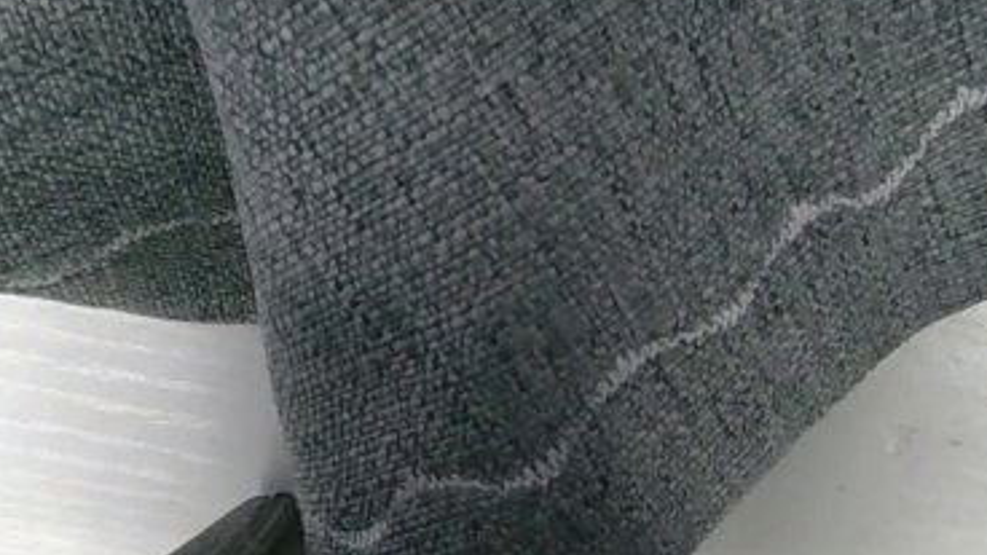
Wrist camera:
Q: How far away from the viewer does the cloth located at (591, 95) sit? Measure in mm. Return JSON.
A: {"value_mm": 87}
Q: Where is the cloth left-right relative to the gripper fingers, and how far? Measure in mm. Return JSON. Count left as positive.
A: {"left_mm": -14}
